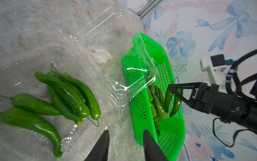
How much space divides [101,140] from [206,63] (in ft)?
1.008

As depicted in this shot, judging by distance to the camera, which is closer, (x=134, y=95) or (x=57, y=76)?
(x=57, y=76)

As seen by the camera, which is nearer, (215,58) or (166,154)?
(215,58)

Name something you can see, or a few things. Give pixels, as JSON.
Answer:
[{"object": "clear container", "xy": [97, 78]}]

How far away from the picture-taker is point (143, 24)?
0.607 m

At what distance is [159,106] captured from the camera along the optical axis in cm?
31.0

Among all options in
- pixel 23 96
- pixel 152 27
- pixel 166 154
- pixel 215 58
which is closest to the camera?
pixel 23 96

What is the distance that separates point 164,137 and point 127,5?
63.3 centimetres

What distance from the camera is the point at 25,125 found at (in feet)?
0.410

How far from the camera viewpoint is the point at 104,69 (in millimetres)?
274

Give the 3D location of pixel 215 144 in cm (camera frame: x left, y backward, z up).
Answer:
(-48.5, -48.7, -31.9)

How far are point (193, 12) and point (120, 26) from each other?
1.232 ft

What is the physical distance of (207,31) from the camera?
422 mm

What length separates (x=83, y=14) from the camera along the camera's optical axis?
0.880ft

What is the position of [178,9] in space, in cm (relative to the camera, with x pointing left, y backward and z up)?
(-27.4, -47.8, 36.1)

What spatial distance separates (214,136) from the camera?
0.481 meters

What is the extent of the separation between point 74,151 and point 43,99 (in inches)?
4.36

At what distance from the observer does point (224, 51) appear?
39.9 centimetres
